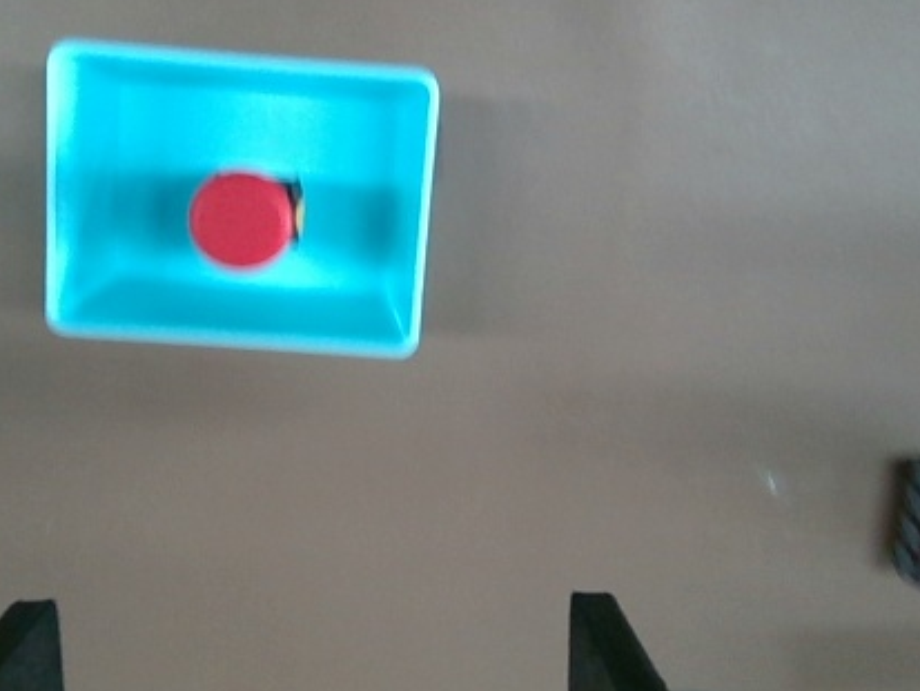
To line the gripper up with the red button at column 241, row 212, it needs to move 3.8 cm to the left.
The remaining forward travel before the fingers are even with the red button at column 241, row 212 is 15.9 cm.
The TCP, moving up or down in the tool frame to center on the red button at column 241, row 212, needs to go 7.7 cm up.
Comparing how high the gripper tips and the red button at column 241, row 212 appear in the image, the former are lower.
